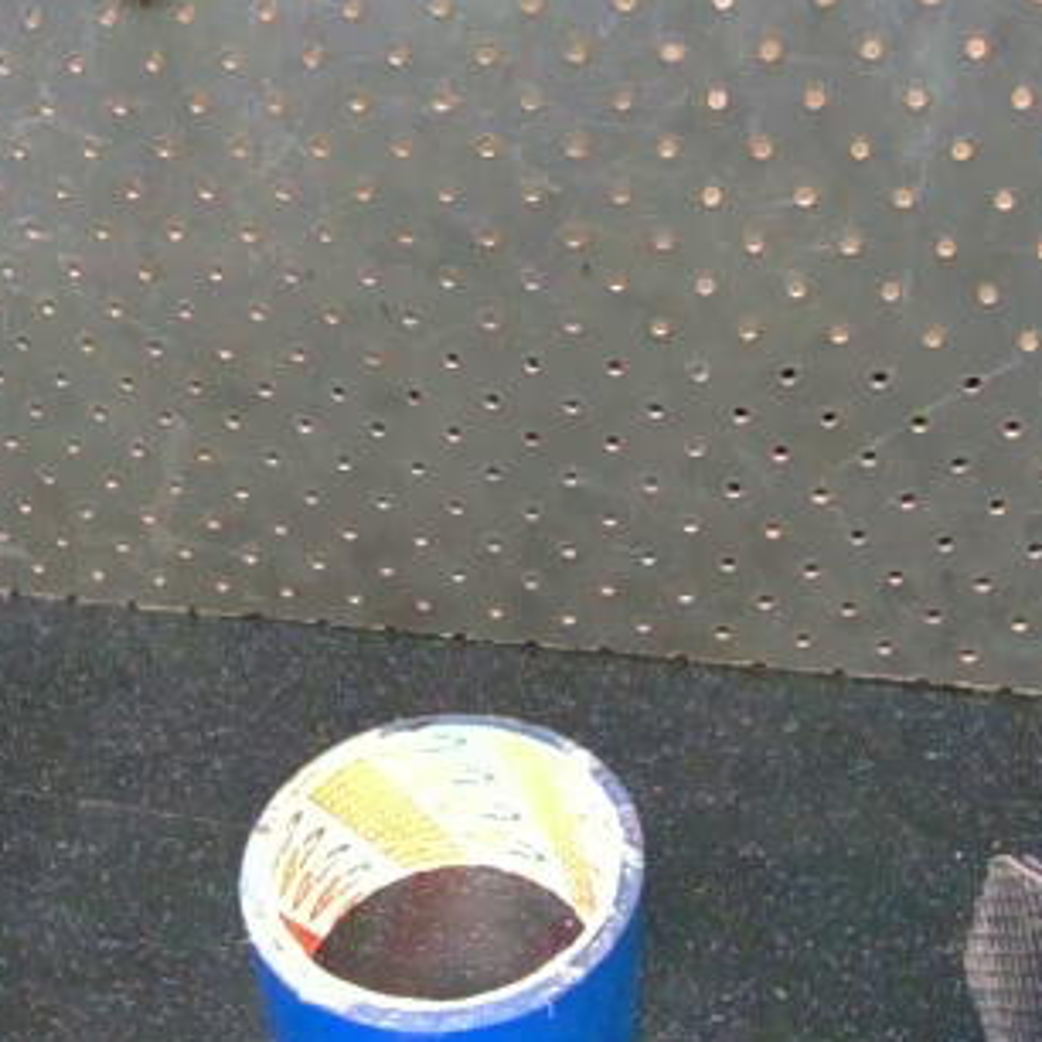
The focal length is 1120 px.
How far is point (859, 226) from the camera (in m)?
0.307
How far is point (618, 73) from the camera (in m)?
0.305
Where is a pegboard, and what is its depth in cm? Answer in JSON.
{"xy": [893, 308], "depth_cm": 31.5}
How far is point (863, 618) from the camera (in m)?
0.358
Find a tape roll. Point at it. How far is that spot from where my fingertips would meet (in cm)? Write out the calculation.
Where the fingertips would meet: at (464, 881), depth ≈ 9.9 cm
Tape roll: at (440, 870), depth ≈ 30.5 cm
Ahead = object depth - fingertip depth = 30.5 - 9.9 = 20.6 cm
Right of the fingertips ≈ -0.6 cm
Down from the fingertips ≈ 6.0 cm
Distance = √(ahead² + right² + down²) = √(20.6² + (-0.6)² + 6.0²) = 21.5 cm
